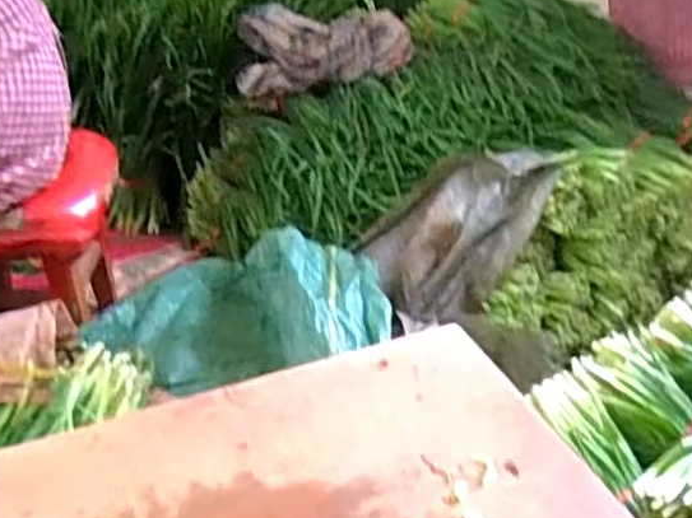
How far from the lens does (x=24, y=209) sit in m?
1.084

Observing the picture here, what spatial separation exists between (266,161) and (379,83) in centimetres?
22.5

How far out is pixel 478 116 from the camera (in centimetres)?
127.4

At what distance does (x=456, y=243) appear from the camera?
111.2 cm

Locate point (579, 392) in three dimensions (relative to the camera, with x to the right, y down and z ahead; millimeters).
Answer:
(237, 136, 834)

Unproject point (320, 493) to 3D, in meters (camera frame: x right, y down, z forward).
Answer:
(-0.017, 0.152, 0.534)

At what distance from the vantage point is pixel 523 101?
1.316 m

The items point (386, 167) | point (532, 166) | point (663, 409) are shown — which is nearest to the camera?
point (663, 409)

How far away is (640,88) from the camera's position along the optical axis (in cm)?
138.1

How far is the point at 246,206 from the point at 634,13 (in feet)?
2.429

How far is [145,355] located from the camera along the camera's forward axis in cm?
103.3

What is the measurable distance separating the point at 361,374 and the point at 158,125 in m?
0.963

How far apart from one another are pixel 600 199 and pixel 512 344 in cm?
25.6

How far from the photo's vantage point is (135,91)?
4.708 ft

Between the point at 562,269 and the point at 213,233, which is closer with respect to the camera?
the point at 562,269

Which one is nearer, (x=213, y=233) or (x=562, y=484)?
(x=562, y=484)

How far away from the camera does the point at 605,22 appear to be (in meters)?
1.435

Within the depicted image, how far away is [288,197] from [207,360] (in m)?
0.344

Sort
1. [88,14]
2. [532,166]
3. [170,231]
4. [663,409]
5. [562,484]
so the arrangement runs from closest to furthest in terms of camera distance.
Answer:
[562,484] → [663,409] → [532,166] → [88,14] → [170,231]

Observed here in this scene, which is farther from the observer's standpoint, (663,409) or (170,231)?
(170,231)

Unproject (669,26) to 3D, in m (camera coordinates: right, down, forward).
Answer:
(0.539, -0.388, 1.370)

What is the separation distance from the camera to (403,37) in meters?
1.366

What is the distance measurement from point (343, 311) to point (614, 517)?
1.608 feet
